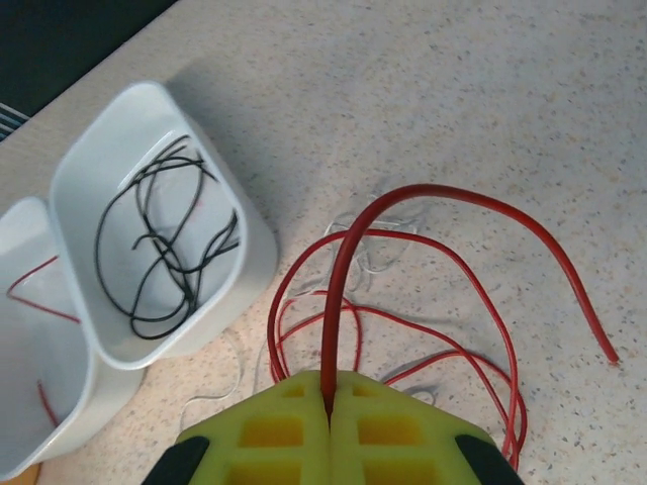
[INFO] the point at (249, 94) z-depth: 0.388 metres
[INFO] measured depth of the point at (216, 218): 0.363 metres
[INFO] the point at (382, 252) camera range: 0.291 metres
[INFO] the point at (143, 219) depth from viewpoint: 0.392 metres
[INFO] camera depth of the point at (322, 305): 0.302 metres
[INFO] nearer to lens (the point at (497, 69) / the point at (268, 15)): the point at (497, 69)
